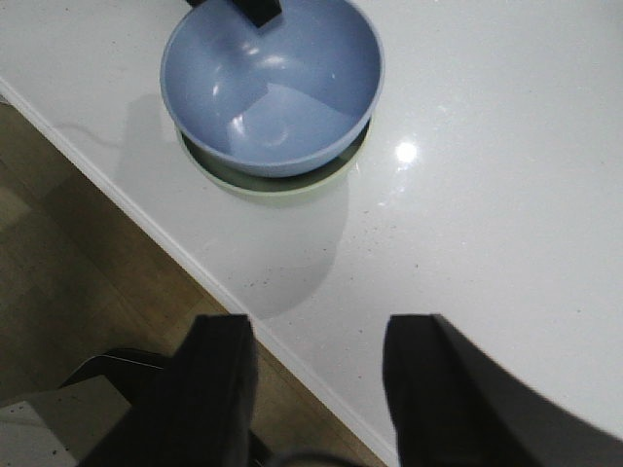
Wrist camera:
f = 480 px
> Relative to the camera, is point 376,431 farther off than point 183,323? (Y/N)
N
> Give me the range from the camera to the stacked bowls near 278,88.
About 36.7cm
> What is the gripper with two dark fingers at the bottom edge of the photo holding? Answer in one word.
Nothing
> Work out how far point 78,151 is from the camera's viewpoint.
About 37.8cm
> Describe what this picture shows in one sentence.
A blue bowl sits inside a pale green bowl on a glossy white table, with a black object reaching in at the top, two dark gripper fingers at the bottom edge and a brown floor to the left.
> How far into the scene is point 250,66, counting from the camera?
About 35.4cm
